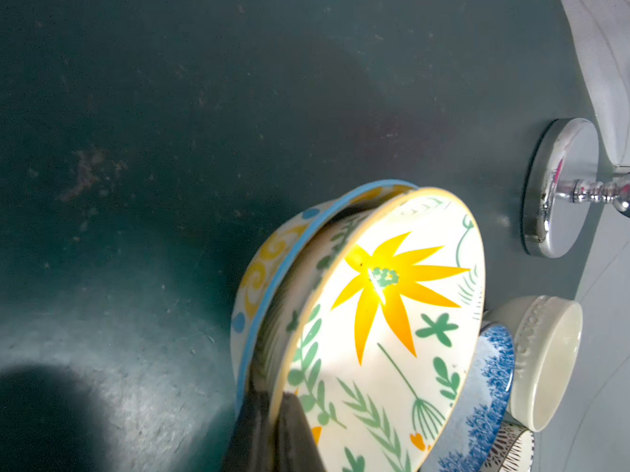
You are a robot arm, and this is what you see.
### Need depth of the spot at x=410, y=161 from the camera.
about 0.220 metres

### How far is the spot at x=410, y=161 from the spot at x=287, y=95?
about 0.106 metres

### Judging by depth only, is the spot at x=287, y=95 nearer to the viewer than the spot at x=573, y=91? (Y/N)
Y

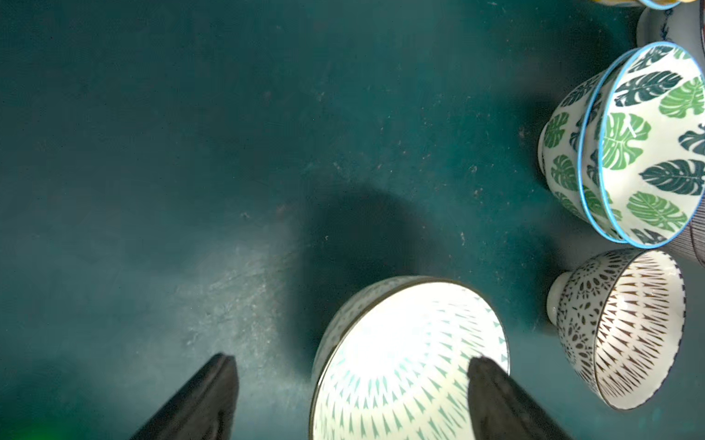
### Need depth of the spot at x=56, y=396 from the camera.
about 0.153 metres

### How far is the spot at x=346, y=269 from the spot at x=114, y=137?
about 0.137 metres

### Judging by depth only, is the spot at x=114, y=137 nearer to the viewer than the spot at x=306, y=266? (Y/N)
Y

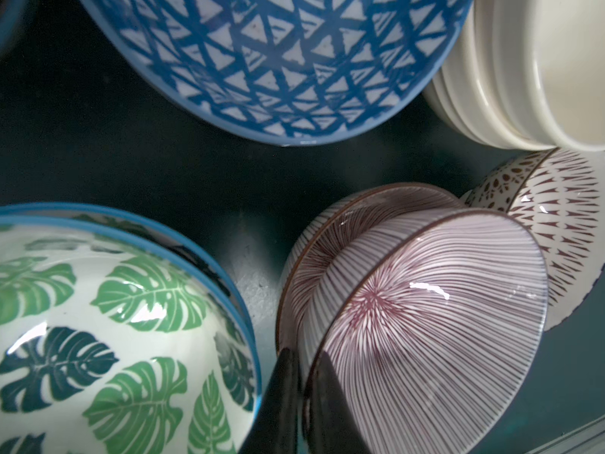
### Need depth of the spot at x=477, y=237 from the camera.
about 0.113 metres

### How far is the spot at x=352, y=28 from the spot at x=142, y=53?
about 0.082 metres

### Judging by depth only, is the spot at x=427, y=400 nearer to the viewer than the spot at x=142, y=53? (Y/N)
N

